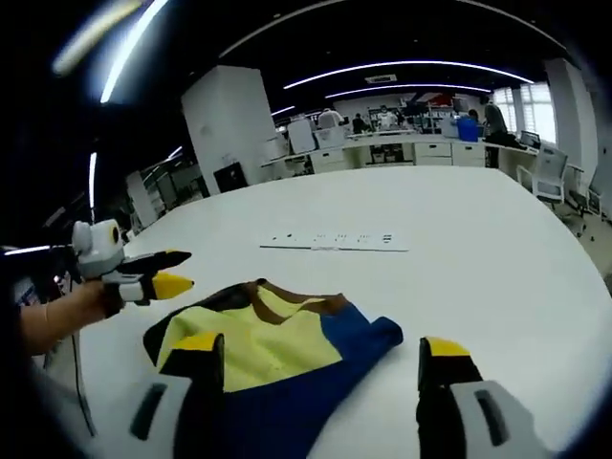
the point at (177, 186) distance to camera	485.9 centimeters
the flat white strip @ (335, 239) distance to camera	38.1 centimeters
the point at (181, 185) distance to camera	490.7 centimeters
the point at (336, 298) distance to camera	24.0 centimeters
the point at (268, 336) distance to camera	17.3 centimeters
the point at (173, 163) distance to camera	464.2 centimeters
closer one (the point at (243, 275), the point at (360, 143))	the point at (243, 275)
